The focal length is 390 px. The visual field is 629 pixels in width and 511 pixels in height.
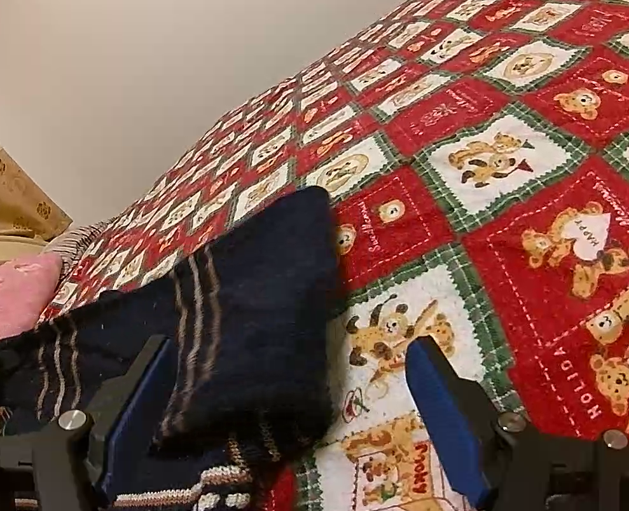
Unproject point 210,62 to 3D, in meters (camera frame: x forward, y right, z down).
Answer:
(1.700, -0.504, -0.946)

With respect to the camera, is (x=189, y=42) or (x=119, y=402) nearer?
(x=119, y=402)

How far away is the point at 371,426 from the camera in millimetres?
145

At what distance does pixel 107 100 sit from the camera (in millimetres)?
1695

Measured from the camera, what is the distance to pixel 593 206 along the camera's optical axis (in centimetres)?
14.7

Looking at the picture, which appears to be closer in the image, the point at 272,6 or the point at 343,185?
the point at 343,185

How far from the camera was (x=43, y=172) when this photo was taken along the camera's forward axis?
1687mm

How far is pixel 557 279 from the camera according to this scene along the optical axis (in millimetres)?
139

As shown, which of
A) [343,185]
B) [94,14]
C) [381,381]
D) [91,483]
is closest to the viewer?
[91,483]

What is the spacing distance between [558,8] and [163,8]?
6.087 feet

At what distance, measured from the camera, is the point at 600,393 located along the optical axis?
0.095 meters

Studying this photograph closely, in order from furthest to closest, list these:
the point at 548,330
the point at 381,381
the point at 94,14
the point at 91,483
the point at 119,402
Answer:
the point at 94,14 → the point at 381,381 → the point at 548,330 → the point at 119,402 → the point at 91,483

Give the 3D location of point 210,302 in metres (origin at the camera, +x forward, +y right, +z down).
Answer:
(0.246, -0.067, 0.031)

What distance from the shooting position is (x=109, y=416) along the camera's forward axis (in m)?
0.074

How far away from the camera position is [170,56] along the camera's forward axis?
1654 millimetres

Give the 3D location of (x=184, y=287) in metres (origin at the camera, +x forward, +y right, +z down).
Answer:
(0.285, -0.098, 0.025)

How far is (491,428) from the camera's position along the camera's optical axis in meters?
0.074

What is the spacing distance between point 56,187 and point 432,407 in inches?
85.90

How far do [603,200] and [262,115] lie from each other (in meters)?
0.848

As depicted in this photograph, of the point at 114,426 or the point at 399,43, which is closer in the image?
the point at 114,426

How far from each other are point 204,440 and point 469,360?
120 mm

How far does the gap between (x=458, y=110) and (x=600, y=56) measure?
129 mm

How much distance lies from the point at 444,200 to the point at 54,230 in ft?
6.149
